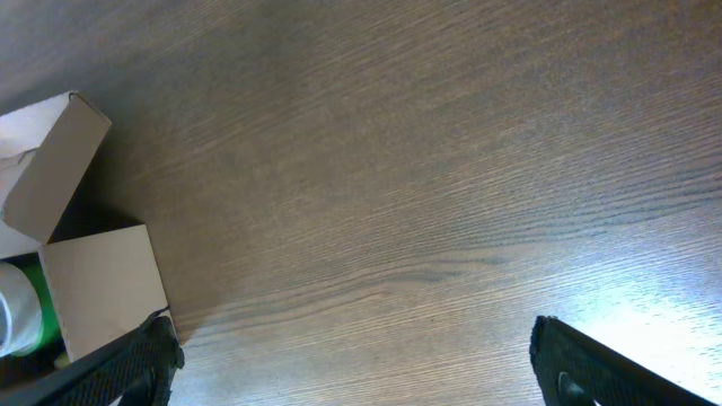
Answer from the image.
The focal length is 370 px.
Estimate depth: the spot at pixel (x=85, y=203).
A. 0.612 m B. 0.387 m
B
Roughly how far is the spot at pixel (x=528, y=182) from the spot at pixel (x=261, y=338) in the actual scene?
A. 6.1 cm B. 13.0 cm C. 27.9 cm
C
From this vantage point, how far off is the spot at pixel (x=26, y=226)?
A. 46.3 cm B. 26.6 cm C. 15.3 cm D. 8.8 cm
B
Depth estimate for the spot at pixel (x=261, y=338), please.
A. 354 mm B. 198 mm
A
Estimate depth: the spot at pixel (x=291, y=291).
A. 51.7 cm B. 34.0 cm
B
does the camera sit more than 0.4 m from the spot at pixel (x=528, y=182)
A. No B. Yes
A
